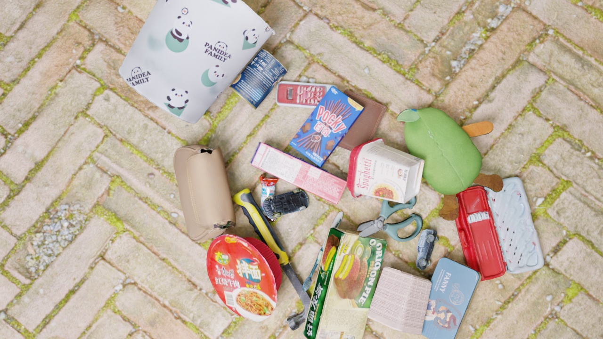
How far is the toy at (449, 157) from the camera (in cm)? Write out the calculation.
Opposite edges: (403, 110), (456, 218)
Real span ≈ 25.2 cm
Span in the image = sqrt((456 - 403)^2 + (218 - 110)^2) = 120 px
Focal length ≈ 430 px
Depth = focal length * real span / span in the image = 430 * 25.2 / 120 = 90.3 cm
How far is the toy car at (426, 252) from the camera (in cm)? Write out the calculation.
Opposite edges: (432, 229), (420, 269)
Real span ≈ 9.1 cm
Span in the image = sqrt((432 - 420)^2 + (269 - 229)^2) = 42 px
Depth = focal length * real span / span in the image = 430 * 9.1 / 42 = 93.2 cm
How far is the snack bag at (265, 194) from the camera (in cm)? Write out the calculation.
Opposite edges: (271, 177), (270, 221)
Real span ≈ 9.7 cm
Span in the image = sqrt((271 - 270)^2 + (221 - 177)^2) = 44 px
Depth = focal length * real span / span in the image = 430 * 9.7 / 44 = 94.8 cm
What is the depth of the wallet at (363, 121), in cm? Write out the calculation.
Opposite edges: (366, 97), (345, 149)
Real span ≈ 12.1 cm
Span in the image = sqrt((366 - 345)^2 + (149 - 97)^2) = 56 px
Depth = focal length * real span / span in the image = 430 * 12.1 / 56 = 92.9 cm
